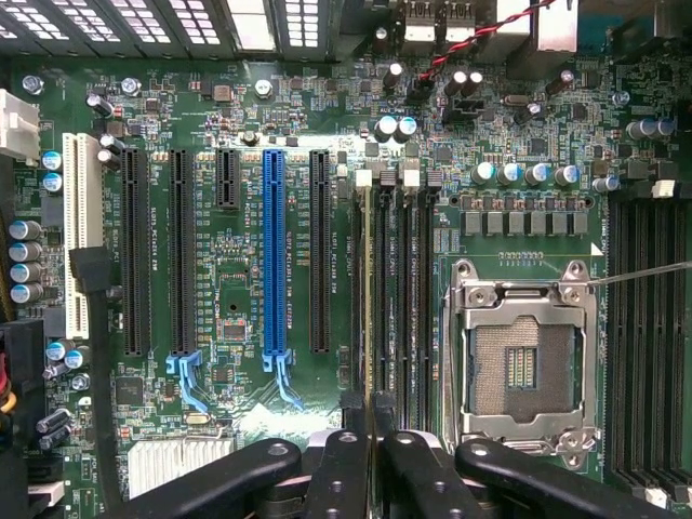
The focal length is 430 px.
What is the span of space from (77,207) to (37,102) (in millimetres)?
54

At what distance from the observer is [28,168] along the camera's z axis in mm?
186

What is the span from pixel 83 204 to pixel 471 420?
0.643 feet

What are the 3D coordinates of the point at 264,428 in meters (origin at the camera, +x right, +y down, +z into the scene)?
(-0.037, 0.076, 0.196)

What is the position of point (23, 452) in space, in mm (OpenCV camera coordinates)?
(-129, 75, 169)

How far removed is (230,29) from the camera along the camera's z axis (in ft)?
0.550

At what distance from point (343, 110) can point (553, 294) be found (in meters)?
0.131

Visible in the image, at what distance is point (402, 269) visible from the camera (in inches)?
7.77

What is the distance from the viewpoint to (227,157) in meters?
0.186

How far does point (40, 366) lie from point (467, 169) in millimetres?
211

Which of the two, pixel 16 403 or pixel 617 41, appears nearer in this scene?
pixel 16 403

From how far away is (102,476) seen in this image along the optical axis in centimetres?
18.5

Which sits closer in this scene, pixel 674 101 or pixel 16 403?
pixel 16 403

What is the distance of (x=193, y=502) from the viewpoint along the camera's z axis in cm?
7.6

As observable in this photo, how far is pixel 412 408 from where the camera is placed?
0.199 m

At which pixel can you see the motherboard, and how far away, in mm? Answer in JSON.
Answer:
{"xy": [239, 261], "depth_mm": 194}

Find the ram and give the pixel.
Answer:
(368, 281)

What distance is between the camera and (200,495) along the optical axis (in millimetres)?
78
